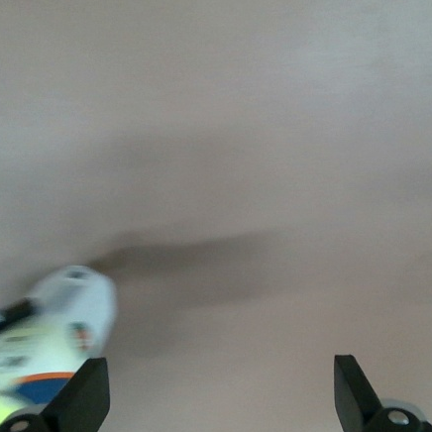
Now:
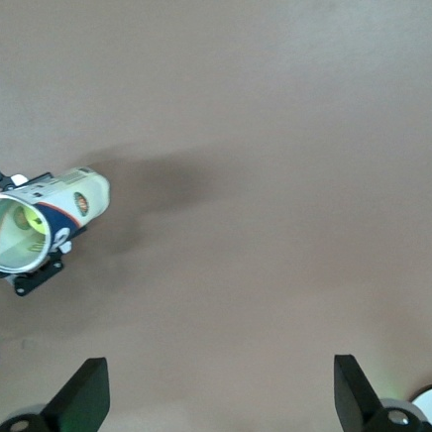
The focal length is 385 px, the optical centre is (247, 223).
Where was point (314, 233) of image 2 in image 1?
hidden
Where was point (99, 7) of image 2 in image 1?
[82, 85]
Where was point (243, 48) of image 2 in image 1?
[265, 143]
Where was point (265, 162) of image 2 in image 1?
[285, 279]
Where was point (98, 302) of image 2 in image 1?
hidden
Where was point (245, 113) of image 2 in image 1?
[263, 221]
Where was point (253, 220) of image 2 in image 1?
[266, 345]
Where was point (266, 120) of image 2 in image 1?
[289, 231]
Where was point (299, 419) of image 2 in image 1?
out of view
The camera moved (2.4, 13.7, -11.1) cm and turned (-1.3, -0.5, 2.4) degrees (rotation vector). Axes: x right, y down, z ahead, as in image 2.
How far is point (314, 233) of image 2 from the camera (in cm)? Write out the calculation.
Match in image 1: hidden, so can't triangulate
Estimated depth ≈ 57.3 cm
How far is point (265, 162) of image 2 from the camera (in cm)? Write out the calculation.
Match in image 1: (285, 279)
Lens distortion: small
Without the rotation = (285, 279) rotated by (1.3, 0.5, -2.4) degrees = (290, 268)
Parallax in y = 268 - 162 = 106 px
Pixels from centre = 268 - 223 = 45 px
Depth = (focal length * move down - pixels from centre * move ahead) / parallax = (385 * 13.7 - 45 * (-11.1)) / 106 = (5274.5 - (-499.5)) / 106 = 5774 / 106 = 54.5 cm
